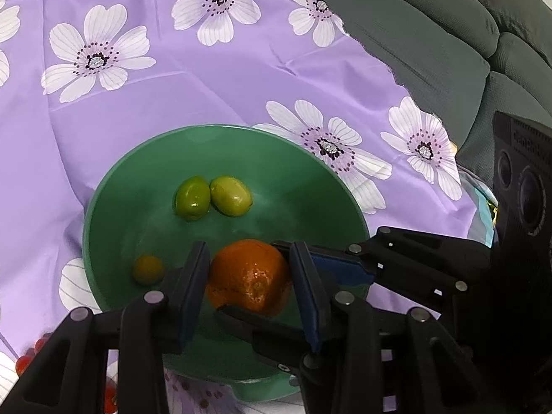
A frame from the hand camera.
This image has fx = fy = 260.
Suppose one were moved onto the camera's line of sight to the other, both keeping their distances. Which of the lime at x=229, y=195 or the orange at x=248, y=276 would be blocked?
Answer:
The lime.
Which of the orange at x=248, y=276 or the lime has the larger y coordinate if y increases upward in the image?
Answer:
The lime.
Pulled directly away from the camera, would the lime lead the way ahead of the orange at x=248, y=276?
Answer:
Yes.
